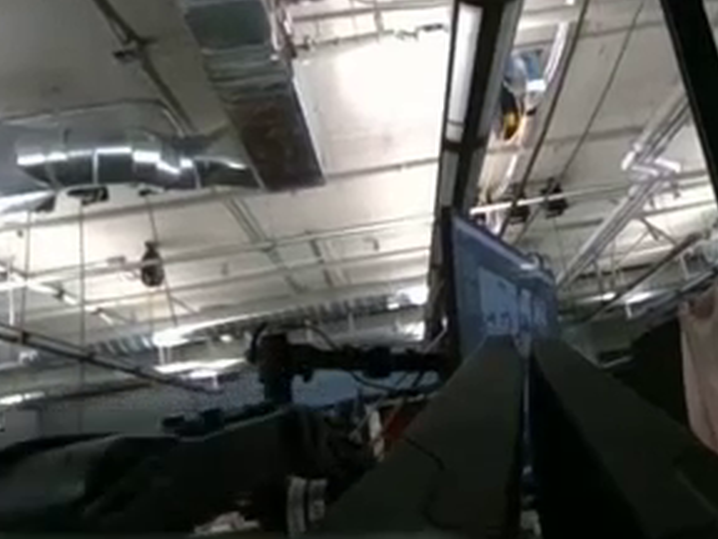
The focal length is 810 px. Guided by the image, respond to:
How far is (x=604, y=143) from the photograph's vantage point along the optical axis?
4.183 metres

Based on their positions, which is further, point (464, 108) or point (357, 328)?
point (357, 328)

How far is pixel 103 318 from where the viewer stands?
17.240ft

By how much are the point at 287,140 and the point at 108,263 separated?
82.05 inches

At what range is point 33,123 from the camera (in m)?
3.204

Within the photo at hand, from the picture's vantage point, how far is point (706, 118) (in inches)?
30.64

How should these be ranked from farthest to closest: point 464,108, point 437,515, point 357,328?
point 357,328 → point 464,108 → point 437,515

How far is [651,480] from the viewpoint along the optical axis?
65 mm

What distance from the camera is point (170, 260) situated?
16.181ft

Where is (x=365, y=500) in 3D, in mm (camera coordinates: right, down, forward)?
(1, 18, 64)

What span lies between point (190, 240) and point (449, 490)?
4763mm

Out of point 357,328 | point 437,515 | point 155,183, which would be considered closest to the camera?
point 437,515

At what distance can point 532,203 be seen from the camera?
469.0cm

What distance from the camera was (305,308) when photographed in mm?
5178

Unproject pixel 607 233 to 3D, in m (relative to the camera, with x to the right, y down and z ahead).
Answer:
(1.504, -0.219, 4.756)

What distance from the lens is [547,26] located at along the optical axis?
3183 mm

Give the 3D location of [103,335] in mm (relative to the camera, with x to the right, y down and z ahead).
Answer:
(-1578, 405, 5280)

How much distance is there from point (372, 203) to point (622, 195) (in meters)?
1.510

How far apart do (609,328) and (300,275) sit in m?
1.935

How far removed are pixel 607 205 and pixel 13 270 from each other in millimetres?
3436

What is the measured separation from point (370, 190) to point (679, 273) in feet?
6.399

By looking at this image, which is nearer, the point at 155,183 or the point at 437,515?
the point at 437,515
